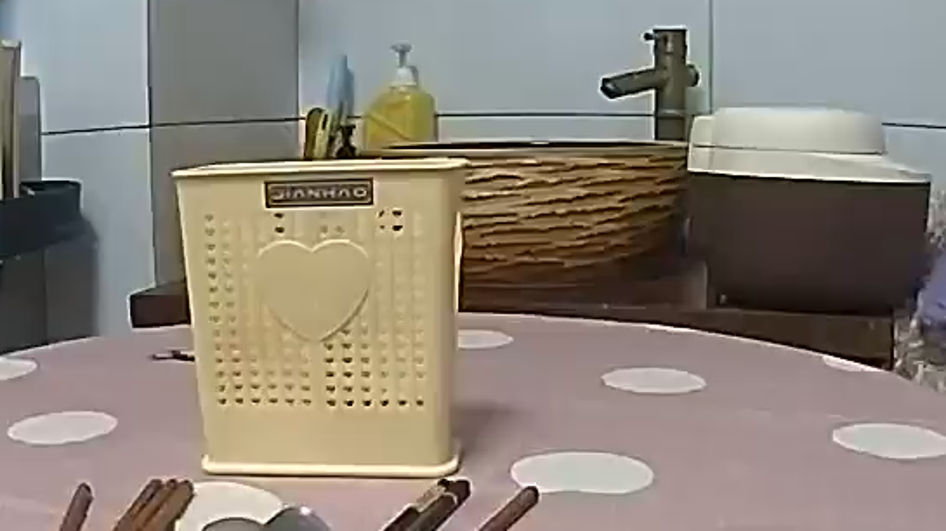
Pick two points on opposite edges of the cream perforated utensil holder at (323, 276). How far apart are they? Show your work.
Real size ~ 13.3 cm
Edge pixels: (191, 317), (455, 317)
Apparent size = 455 - 191 = 264 px
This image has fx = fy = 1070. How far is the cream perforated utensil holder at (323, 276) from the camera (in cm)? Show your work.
Depth = focal length * real size / apparent size = 1070 * 13.3 / 264 = 53.9 cm
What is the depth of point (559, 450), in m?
0.581
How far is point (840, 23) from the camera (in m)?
1.334
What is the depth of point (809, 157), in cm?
91.4
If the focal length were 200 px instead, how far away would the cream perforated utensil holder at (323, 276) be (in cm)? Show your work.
Depth = focal length * real size / apparent size = 200 * 13.3 / 264 = 10.1 cm
